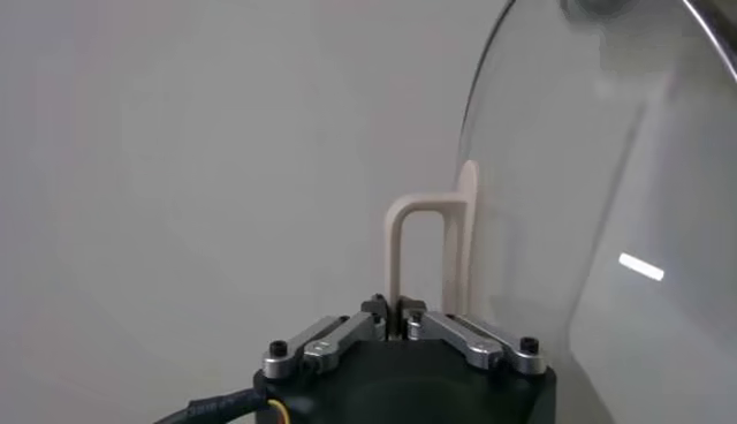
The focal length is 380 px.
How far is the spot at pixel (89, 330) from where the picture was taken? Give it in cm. 66.8 centimetres
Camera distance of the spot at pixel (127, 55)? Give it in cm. 53.7 centimetres
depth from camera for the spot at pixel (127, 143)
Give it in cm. 57.3 centimetres
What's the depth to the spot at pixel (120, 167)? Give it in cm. 58.5 centimetres
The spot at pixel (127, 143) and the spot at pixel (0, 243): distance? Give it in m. 0.296 metres
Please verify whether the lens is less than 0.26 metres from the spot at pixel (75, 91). no
